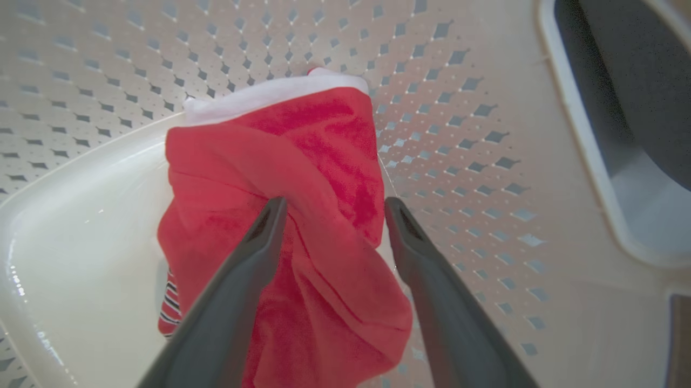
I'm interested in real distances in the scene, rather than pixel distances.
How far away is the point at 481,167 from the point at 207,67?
0.468 ft

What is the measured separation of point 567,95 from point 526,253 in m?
0.070

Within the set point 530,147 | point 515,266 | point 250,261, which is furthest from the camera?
point 515,266

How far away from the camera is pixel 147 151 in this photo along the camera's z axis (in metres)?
0.160

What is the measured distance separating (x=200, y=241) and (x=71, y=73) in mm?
86

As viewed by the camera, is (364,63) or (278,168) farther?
(364,63)

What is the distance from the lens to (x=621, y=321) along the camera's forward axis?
0.284 ft

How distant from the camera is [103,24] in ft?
0.279

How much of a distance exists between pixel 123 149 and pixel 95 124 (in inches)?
1.00

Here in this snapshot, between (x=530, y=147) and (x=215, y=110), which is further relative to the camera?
(x=215, y=110)

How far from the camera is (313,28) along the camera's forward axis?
121 mm

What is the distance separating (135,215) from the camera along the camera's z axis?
0.532 ft

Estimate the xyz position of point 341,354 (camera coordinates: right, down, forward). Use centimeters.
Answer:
(-0.2, 7.2, 11.1)

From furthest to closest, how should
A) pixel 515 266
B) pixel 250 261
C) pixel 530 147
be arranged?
pixel 515 266 > pixel 530 147 > pixel 250 261

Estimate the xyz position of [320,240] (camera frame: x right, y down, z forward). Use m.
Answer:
(-0.011, 0.023, 0.113)

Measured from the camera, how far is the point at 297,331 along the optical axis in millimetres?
115

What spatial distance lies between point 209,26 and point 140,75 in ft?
0.137

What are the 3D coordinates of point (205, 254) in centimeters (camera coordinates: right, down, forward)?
(-6.8, 3.2, 12.5)

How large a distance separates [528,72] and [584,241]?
0.215 feet

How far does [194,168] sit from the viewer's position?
0.126 metres

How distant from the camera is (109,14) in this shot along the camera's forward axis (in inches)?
3.25

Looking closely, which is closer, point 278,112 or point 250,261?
point 250,261

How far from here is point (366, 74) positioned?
0.146 meters
